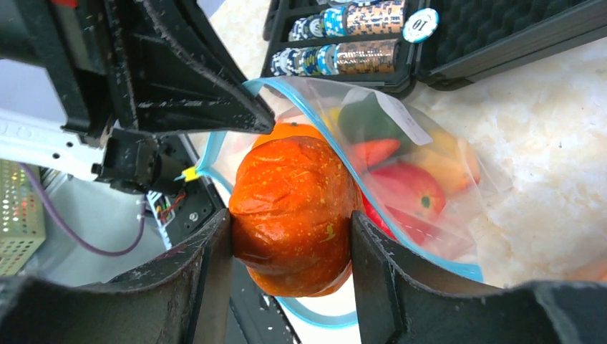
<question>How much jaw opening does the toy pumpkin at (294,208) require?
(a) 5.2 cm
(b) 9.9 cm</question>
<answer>(a) 5.2 cm</answer>
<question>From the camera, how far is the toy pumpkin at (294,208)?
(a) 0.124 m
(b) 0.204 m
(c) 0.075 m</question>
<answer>(a) 0.124 m</answer>
